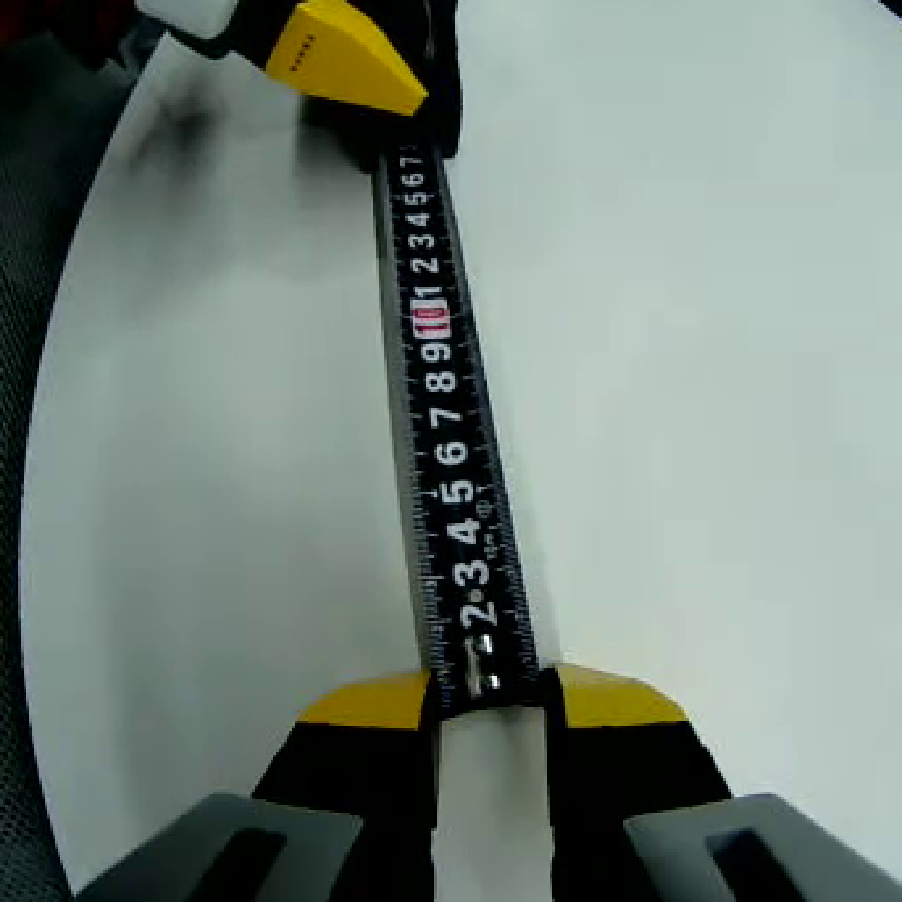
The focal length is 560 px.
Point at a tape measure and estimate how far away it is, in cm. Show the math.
Position in the image: (458, 519)
Endpoints: (398, 436), (491, 420)
Size in pixels = √((491 - 398)² + (436 - 420)²) = 94 px
Actual size ≈ 2.3 cm
Distance from the camera = focal length × actual size / size in pixels = 560 × 2.3 / 94 = 13.7 cm
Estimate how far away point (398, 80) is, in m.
0.143
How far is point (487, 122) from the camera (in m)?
0.201
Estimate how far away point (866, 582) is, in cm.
12.5
